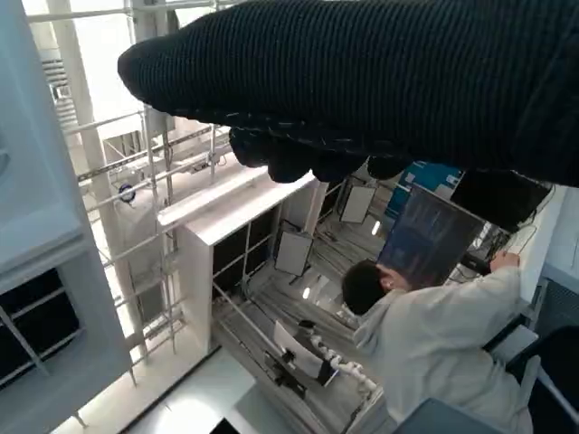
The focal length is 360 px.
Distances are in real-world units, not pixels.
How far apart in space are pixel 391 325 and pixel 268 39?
105.0 centimetres

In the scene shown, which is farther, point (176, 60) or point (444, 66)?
point (176, 60)

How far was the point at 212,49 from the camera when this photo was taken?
0.072m

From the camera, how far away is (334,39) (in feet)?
0.203

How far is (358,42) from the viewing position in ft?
0.199

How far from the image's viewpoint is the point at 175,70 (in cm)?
7.7

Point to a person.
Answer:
[434, 334]

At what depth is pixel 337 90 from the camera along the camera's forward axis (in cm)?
6.4

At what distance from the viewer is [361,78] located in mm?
62

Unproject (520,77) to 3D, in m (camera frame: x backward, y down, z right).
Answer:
(-0.051, -0.019, 0.033)

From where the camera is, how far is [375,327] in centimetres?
106.0

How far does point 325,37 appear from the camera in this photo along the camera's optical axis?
0.204 feet

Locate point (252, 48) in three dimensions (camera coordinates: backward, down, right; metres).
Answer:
(-0.068, -0.031, -0.007)

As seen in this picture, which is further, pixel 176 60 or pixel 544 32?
pixel 176 60

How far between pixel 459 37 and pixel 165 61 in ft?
0.190

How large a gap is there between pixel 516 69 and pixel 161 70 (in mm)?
67
